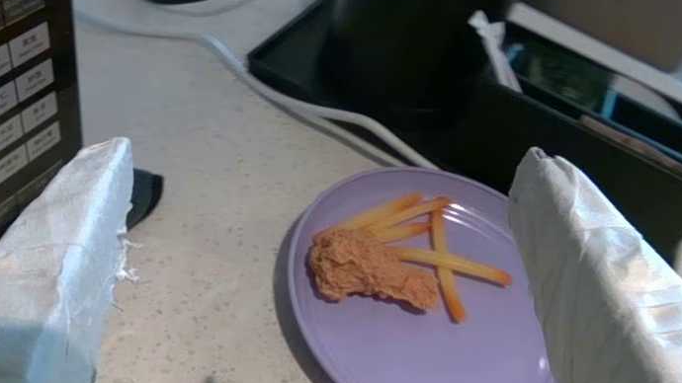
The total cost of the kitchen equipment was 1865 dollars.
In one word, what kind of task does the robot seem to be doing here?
Serving
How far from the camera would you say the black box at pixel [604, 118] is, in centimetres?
About 44.8 cm.
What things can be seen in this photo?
There is a purple plate with fries and a piece of fried chicken, a white cable, a dark panel with labelled buttons, some black containers, and two gripper fingers wrapped in white material.
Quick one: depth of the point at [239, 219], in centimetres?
About 42.1 cm from the camera.
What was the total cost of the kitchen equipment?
The kitchen equipment cost 1865 dollars in total.
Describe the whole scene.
A round purple plate holding a piece of fried chicken and several fries sits on a pale speckled counter. Two gripper fingers wrapped in white material reach in from the left and right sides. Behind the plate are a white cable and some black containers, and a dark panel with labelled buttons stands at the upper left.
